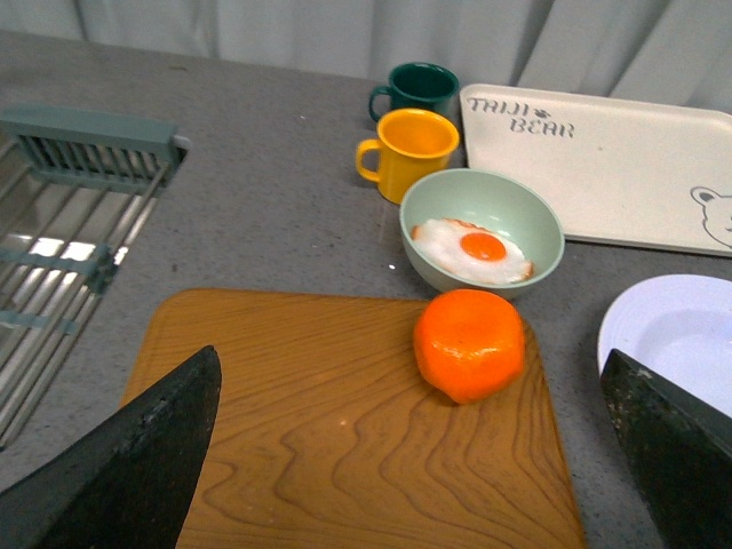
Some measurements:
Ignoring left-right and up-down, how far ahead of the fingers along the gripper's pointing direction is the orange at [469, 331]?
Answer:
16.0 cm.
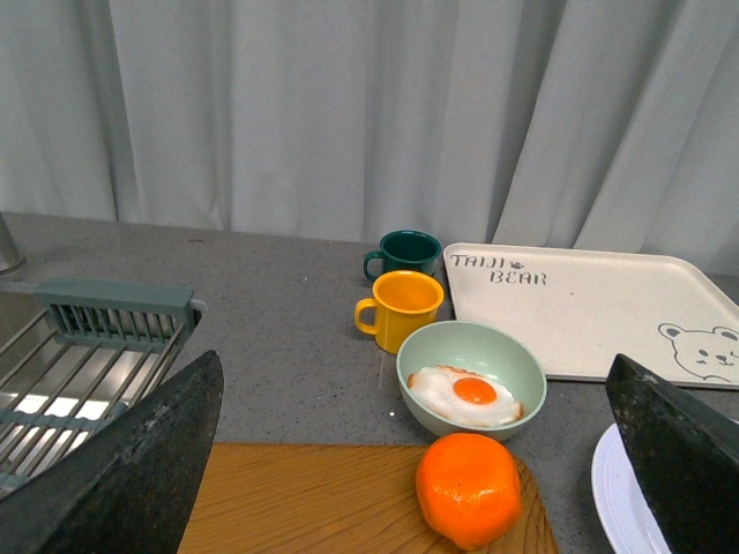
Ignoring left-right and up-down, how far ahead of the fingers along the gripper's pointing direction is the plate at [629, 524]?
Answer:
12.0 cm.
